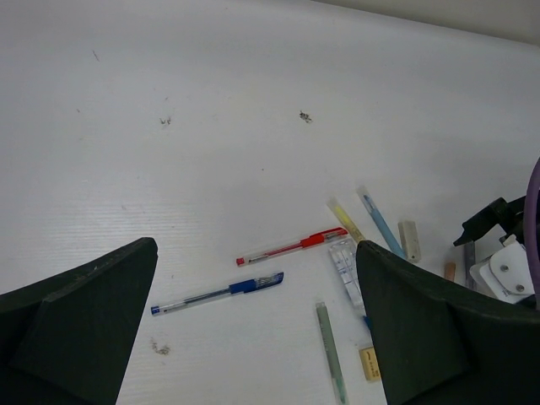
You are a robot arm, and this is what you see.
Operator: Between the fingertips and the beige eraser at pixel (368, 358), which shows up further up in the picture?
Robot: The fingertips
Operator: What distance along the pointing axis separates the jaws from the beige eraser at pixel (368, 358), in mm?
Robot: 22 mm
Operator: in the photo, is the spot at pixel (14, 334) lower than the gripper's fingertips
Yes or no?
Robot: Yes
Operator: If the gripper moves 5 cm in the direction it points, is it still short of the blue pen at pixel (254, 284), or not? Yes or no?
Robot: Yes
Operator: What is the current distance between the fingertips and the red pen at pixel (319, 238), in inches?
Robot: 10.7 in
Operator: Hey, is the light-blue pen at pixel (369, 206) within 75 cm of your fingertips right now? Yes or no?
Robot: Yes
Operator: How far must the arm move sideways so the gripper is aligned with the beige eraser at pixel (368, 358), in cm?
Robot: Right 12.0 cm
